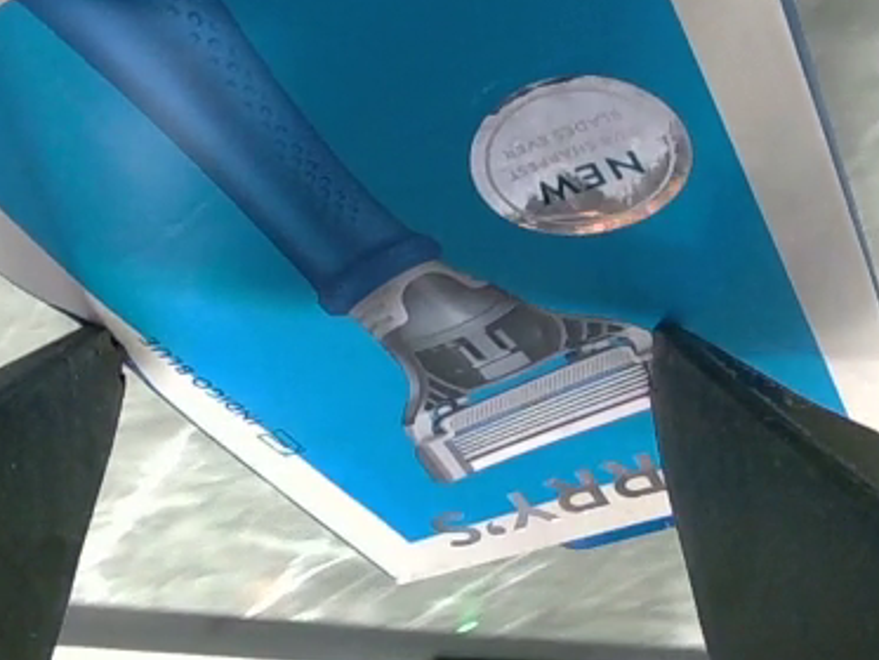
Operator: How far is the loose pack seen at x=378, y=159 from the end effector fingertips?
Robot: roughly 1.7 inches
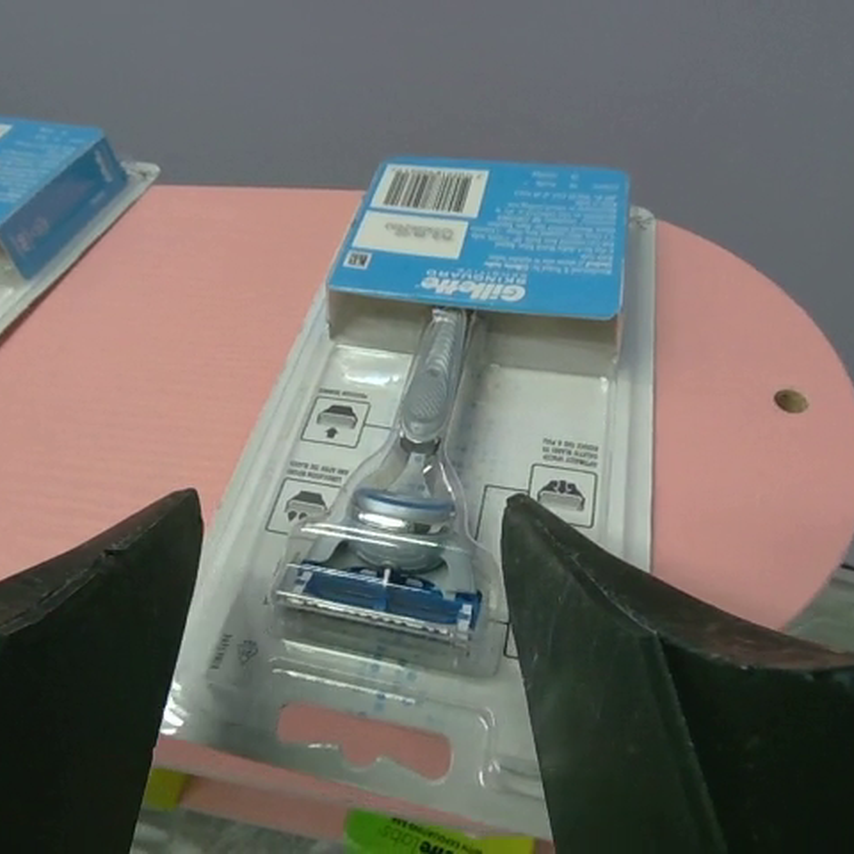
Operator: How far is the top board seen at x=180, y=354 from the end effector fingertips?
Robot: roughly 3.7 inches
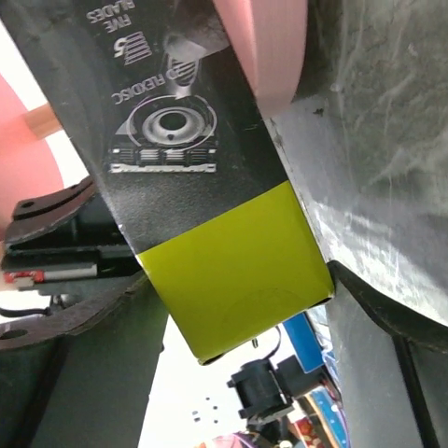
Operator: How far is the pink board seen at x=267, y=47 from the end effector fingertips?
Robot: roughly 3.3 inches
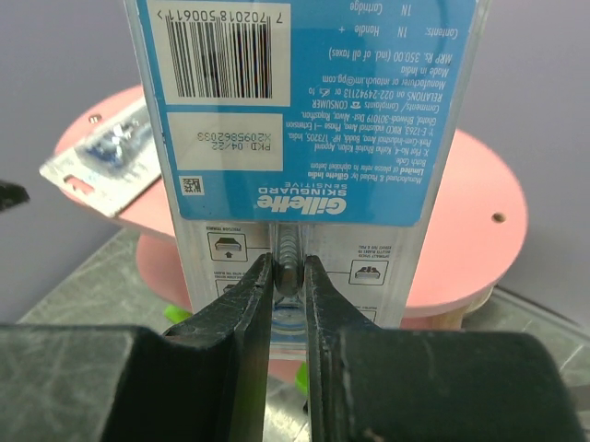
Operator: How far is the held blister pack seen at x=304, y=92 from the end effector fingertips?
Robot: roughly 3.0 inches
